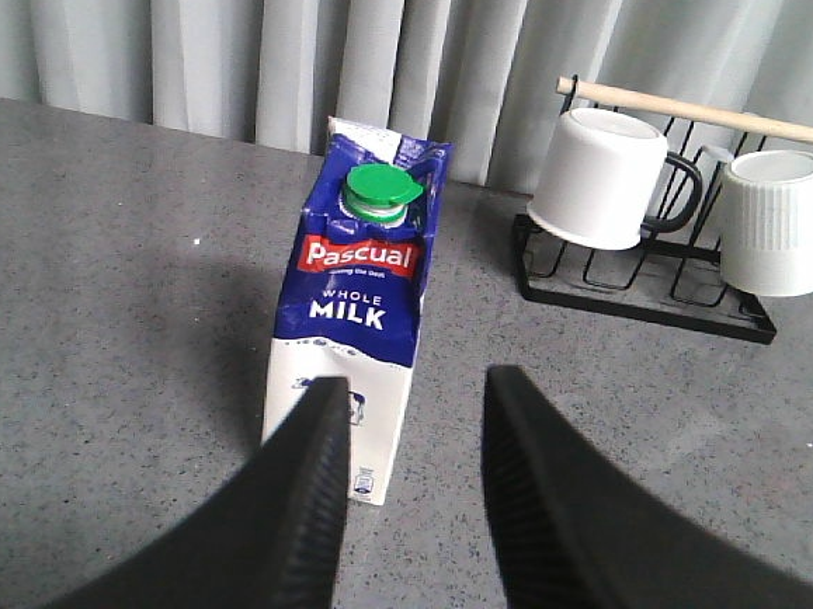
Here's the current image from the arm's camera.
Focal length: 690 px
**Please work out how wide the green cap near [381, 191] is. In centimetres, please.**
3 cm

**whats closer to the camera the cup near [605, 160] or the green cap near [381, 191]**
the green cap

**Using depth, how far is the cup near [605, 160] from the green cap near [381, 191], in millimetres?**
258 mm

